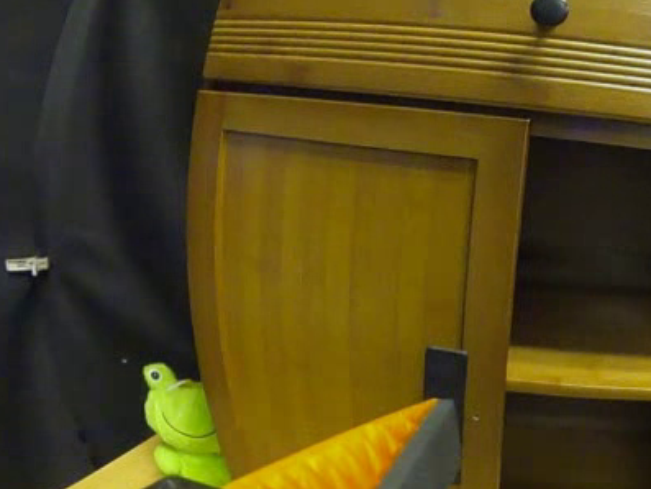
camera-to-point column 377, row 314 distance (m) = 0.416
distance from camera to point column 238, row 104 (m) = 0.423
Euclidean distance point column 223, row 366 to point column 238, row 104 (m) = 0.262
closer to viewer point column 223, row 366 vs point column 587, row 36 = point column 587, row 36
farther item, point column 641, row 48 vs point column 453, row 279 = point column 453, row 279
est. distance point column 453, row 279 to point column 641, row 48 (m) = 0.238
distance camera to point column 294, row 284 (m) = 0.440
